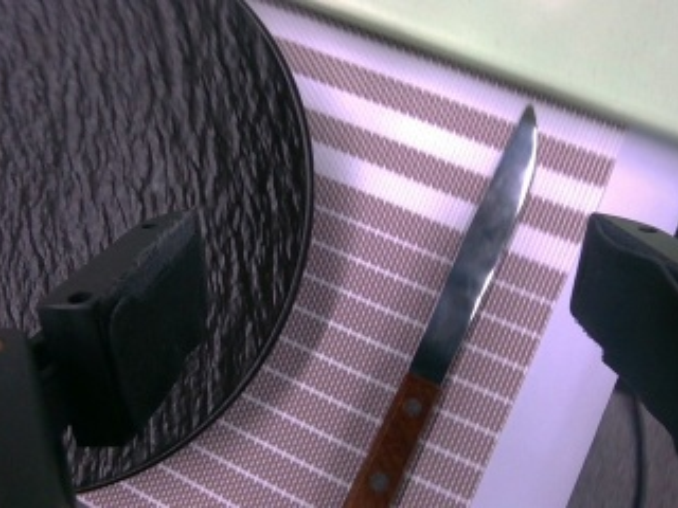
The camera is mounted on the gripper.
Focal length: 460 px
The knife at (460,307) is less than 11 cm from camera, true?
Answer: No
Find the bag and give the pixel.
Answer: This photo doesn't show any bag.
